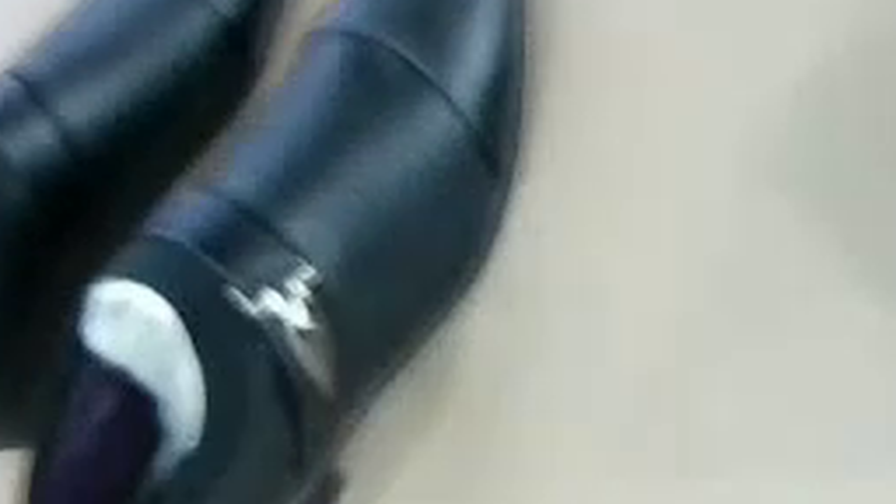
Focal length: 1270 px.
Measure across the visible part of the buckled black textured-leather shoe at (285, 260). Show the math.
Physical span: about 9.2 cm
Opposite edges: (179, 196), (419, 341)
Apparent span = sqrt((419 - 179)^2 + (341 - 196)^2) = 280 px
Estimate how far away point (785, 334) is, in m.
0.391
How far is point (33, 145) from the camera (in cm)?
41.0
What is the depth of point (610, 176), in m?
0.419
